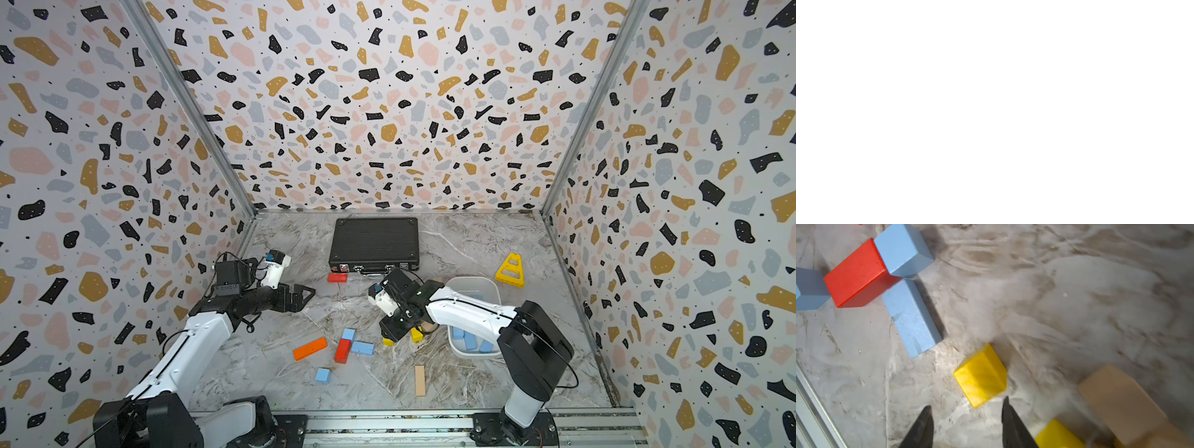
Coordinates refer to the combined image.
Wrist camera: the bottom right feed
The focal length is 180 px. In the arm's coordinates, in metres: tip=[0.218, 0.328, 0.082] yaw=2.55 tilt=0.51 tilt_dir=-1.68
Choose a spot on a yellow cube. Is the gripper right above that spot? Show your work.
Yellow cube: at (980, 375)
Spot straight below the gripper: (981, 388)
Offset right in the image ≈ -0.001 m
Offset up in the image ≈ 0.008 m
Image right, in the arm's axes = (cos(yaw), sin(yaw)) = (cos(2.55), sin(2.55)) = (-0.830, 0.558)
Image up, in the arm's axes = (-sin(yaw), cos(yaw)) = (-0.558, -0.830)
Move = offset right * image right + offset up * image up = -0.001 * (-0.830, 0.558) + 0.008 * (-0.558, -0.830) = (-0.004, -0.007) m
Goal = tip + move = (0.218, 0.328) + (-0.004, -0.007) = (0.214, 0.321) m
Length of the move = sqrt((-0.004)^2 + (-0.007)^2) = 0.008 m
Lined up (within 0.02 m)? 0.008 < 0.02, so yes
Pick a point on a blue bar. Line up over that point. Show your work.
Blue bar: at (915, 331)
Spot straight below the gripper: (981, 388)
Offset right in the image ≈ -0.061 m
Offset up in the image ≈ 0.034 m
Image right, in the arm's axes = (cos(yaw), sin(yaw)) = (cos(2.55), sin(2.55)) = (-0.830, 0.558)
Image up, in the arm's axes = (-sin(yaw), cos(yaw)) = (-0.558, -0.830)
Move = offset right * image right + offset up * image up = -0.061 * (-0.830, 0.558) + 0.034 * (-0.558, -0.830) = (0.032, -0.062) m
Goal = tip + move = (0.218, 0.328) + (0.032, -0.062) = (0.250, 0.266) m
Length of the move = sqrt(0.032^2 + (-0.062)^2) = 0.070 m
Lined up to begin with (within 0.02 m)? 0.070 >= 0.02, so no
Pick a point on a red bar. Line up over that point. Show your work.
Red bar: at (859, 274)
Spot straight below the gripper: (981, 388)
Offset right in the image ≈ -0.102 m
Offset up in the image ≈ 0.078 m
Image right, in the arm's axes = (cos(yaw), sin(yaw)) = (cos(2.55), sin(2.55)) = (-0.830, 0.558)
Image up, in the arm's axes = (-sin(yaw), cos(yaw)) = (-0.558, -0.830)
Move = offset right * image right + offset up * image up = -0.102 * (-0.830, 0.558) + 0.078 * (-0.558, -0.830) = (0.041, -0.122) m
Goal = tip + move = (0.218, 0.328) + (0.041, -0.122) = (0.259, 0.206) m
Length of the move = sqrt(0.041^2 + (-0.122)^2) = 0.129 m
Lined up to begin with (within 0.02 m)? 0.129 >= 0.02, so no
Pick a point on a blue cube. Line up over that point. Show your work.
Blue cube: at (903, 247)
Spot straight below the gripper: (981, 388)
Offset right in the image ≈ -0.061 m
Offset up in the image ≈ 0.095 m
Image right, in the arm's axes = (cos(yaw), sin(yaw)) = (cos(2.55), sin(2.55)) = (-0.830, 0.558)
Image up, in the arm's axes = (-sin(yaw), cos(yaw)) = (-0.558, -0.830)
Move = offset right * image right + offset up * image up = -0.061 * (-0.830, 0.558) + 0.095 * (-0.558, -0.830) = (-0.002, -0.113) m
Goal = tip + move = (0.218, 0.328) + (-0.002, -0.113) = (0.216, 0.215) m
Length of the move = sqrt((-0.002)^2 + (-0.113)^2) = 0.113 m
Lined up to begin with (within 0.02 m)? 0.113 >= 0.02, so no
